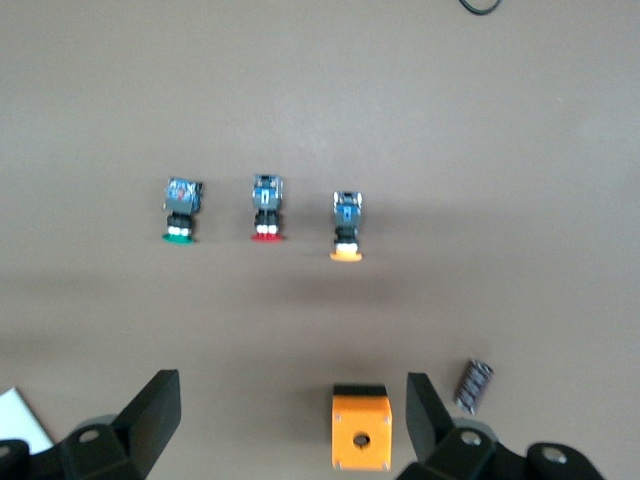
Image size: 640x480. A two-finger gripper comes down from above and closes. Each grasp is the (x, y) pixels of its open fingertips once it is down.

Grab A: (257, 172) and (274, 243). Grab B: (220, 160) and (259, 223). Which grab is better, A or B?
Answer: A

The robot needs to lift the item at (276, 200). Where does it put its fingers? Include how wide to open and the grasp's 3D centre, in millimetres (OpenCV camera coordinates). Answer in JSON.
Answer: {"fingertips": [[250, 206], [289, 208]], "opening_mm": 48, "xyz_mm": [-64, -42, 476]}

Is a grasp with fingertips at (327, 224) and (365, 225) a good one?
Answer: Yes

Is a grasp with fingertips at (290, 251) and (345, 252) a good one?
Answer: No

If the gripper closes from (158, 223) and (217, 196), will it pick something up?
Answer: Yes

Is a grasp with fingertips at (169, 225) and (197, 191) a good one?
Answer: No

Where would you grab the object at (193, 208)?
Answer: [[163, 197], [203, 220]]

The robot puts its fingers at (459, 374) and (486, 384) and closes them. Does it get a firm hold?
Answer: Yes

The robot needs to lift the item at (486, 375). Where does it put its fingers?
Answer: [[451, 377], [489, 390]]

